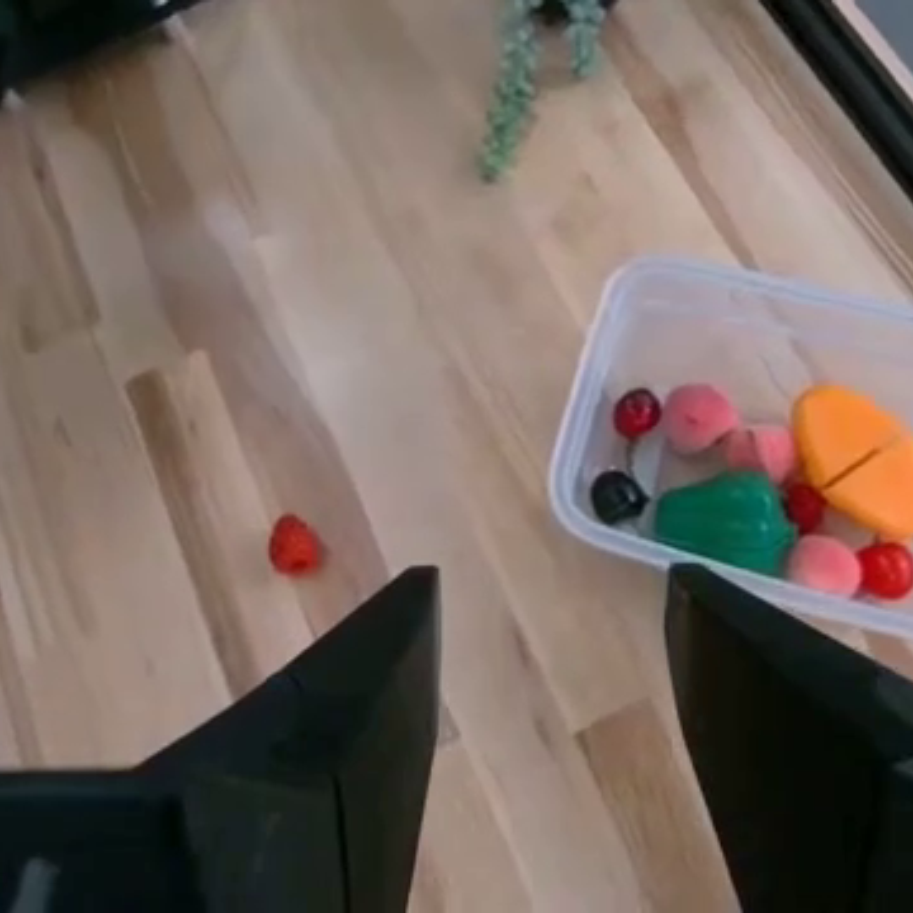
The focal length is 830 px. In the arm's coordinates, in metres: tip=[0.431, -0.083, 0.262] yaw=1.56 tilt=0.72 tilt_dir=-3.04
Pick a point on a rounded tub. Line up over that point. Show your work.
Rounded tub: pixel (812, 455)
Going straight down, the gripper lands at: (567, 713)
Offset right in the image ≈ 0.109 m
Offset up in the image ≈ 0.105 m
Image right, in the arm's axes = (cos(yaw), sin(yaw)) = (cos(1.56), sin(1.56)) = (0.011, 1.000)
Image up, in the arm's axes = (-sin(yaw), cos(yaw)) = (-1.000, 0.011)
Move = offset right * image right + offset up * image up = 0.109 * (0.011, 1.000) + 0.105 * (-1.000, 0.011) = (-0.104, 0.110) m
New position = tip + move = (0.431, -0.083) + (-0.104, 0.110) = (0.327, 0.027) m
Length of the move = sqrt((-0.104)^2 + 0.110^2) = 0.151 m
Lined up before the move (within 0.02 m)? 0.151 >= 0.02, so no
